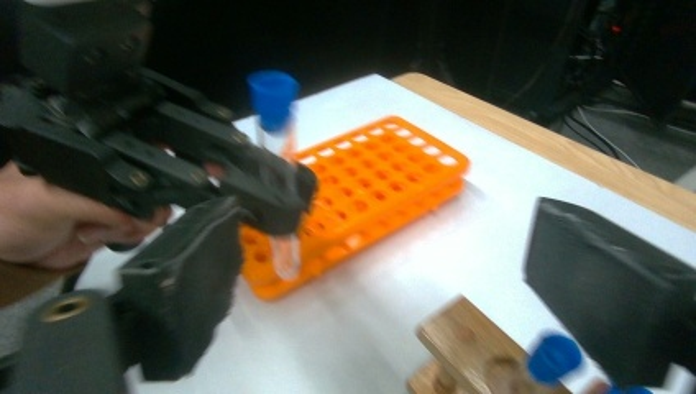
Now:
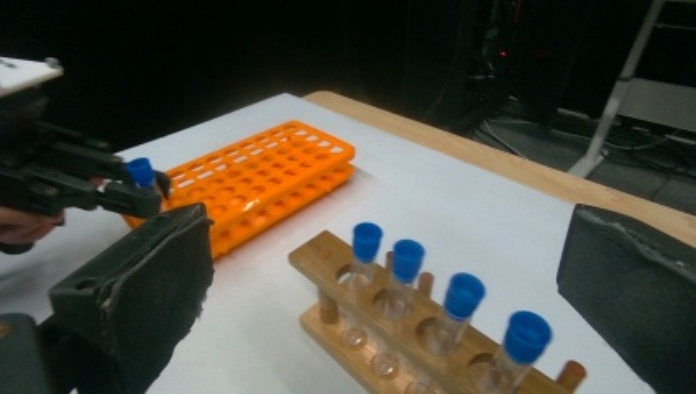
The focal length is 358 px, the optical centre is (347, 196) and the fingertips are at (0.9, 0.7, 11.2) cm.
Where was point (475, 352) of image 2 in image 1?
out of view
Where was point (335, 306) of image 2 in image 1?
[454, 385]
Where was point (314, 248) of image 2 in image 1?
[451, 323]
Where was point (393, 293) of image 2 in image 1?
out of view
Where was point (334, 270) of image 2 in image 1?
[479, 364]
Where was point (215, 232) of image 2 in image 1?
[312, 252]
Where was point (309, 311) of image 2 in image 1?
[418, 373]
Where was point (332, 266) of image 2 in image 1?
[476, 355]
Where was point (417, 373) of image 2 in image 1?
out of view
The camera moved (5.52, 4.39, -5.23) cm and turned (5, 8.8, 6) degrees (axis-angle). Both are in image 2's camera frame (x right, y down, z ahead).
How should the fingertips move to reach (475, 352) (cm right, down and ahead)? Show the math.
Match in image 1: out of view, so can't triangulate
Estimated depth ~ 17.8 cm
Right of the camera = (x - centre x) * depth / focal length = (475 - 347) * 17.8 / 358 = 6.4 cm
Down from the camera = (y - centre y) * depth / focal length = (352 - 196) * 17.8 / 358 = 7.8 cm
From the fingertips = (right, down, depth) - fingertips = (6.4, 7.8, 17.8) - (0.9, 0.7, 11.2) = (5.5, 7.1, 6.6) cm
If I closed now, would that point be between the fingertips? no
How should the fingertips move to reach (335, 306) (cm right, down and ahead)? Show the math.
Match in image 1: (454, 385)
Lens distortion: small
Corrected for the turn = (454, 385) rotated by (-5, -8.8, -6) degrees = (421, 409)
Disparity in y = 409 - 306 = 103 px
Pixels from centre = 409 - 196 = 213 px
Depth = (focal length * move down - pixels from centre * move ahead) / disparity = (358 * 4.39 - 213 * (-5.23)) / 103 = (1571.62 - (-1113.99)) / 103 = 2685.61 / 103 = 26.1 cm
Right of the camera = (x - centre x) * depth / focal length = (335 - 347) * 26.1 / 358 = -0.9 cm
Down from the camera = (y - centre y) * depth / focal length = (306 - 196) * 26.1 / 358 = 8.0 cm
From the fingertips = (right, down, depth) - fingertips = (-0.9, 8.0, 26.1) - (0.9, 0.7, 11.2) = (-1.8, 7.3, 14.9) cm
If I closed now, would that point be between the fingertips? no
